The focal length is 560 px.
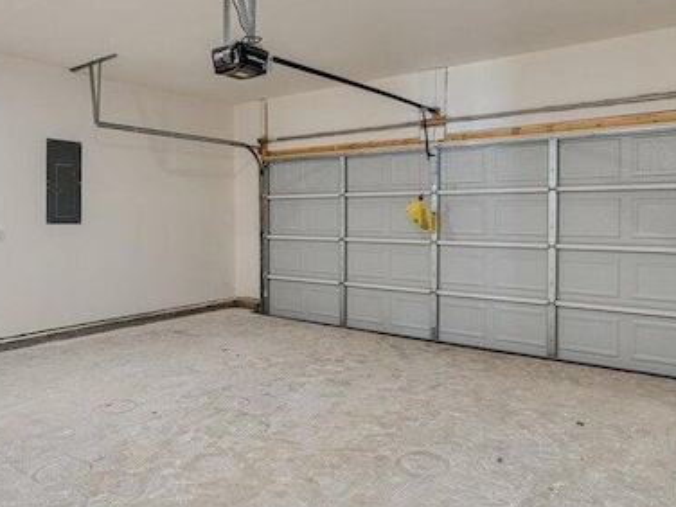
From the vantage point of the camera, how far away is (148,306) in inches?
245

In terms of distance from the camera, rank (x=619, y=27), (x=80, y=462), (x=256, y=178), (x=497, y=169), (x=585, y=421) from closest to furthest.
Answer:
(x=80, y=462)
(x=585, y=421)
(x=619, y=27)
(x=497, y=169)
(x=256, y=178)

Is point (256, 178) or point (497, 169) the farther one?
point (256, 178)

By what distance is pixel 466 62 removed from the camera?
5381 millimetres

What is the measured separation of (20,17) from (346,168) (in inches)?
138

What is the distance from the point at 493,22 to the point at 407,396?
285 centimetres

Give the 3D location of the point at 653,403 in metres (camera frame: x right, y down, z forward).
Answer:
(2.05, 0.98, 3.88)

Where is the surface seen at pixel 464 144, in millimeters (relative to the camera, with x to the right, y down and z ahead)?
(1207, -1060, 5479)

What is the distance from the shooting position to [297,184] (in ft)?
21.9

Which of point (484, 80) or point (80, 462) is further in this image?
point (484, 80)

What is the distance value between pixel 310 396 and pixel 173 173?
3.72m

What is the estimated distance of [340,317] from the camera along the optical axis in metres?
6.40

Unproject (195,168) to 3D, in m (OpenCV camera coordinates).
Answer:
(-1.78, -1.06, 6.73)

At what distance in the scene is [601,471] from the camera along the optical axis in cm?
280

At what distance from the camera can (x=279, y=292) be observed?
6.93 m

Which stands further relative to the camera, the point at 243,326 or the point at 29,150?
the point at 243,326

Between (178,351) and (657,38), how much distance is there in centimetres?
475

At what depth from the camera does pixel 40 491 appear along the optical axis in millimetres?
2411

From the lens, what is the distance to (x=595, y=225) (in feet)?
16.0

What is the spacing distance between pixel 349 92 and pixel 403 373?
3288 millimetres

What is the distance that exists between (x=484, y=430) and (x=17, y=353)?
3994 mm

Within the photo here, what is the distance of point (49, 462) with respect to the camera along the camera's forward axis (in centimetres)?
269

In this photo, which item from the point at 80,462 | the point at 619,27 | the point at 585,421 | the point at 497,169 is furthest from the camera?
the point at 497,169
